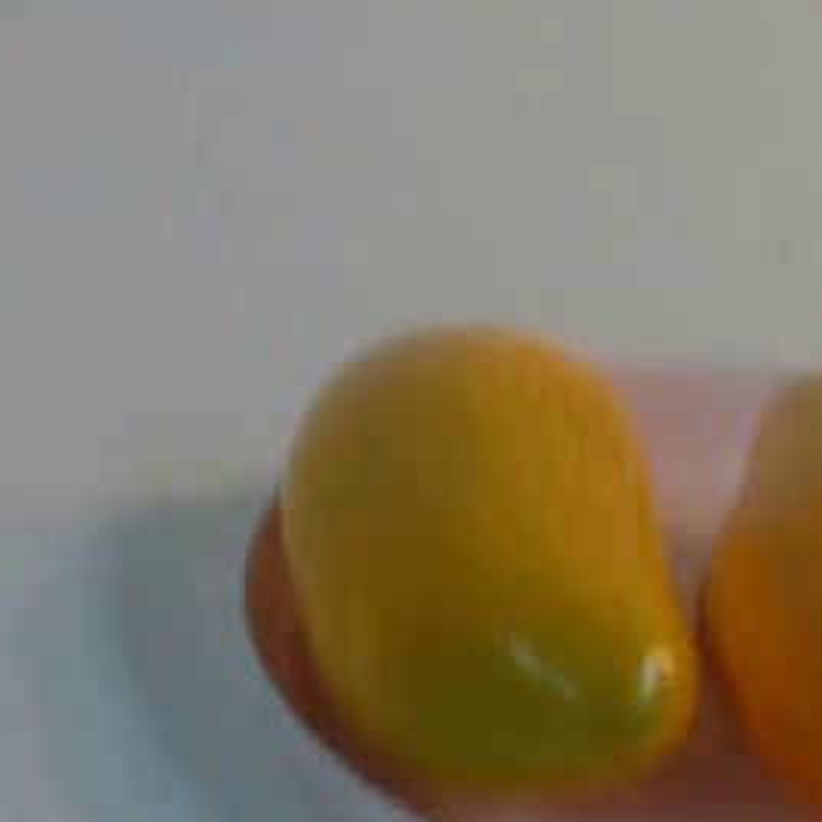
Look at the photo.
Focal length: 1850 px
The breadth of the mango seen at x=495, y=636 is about 61 millimetres.
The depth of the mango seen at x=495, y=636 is 284 millimetres.
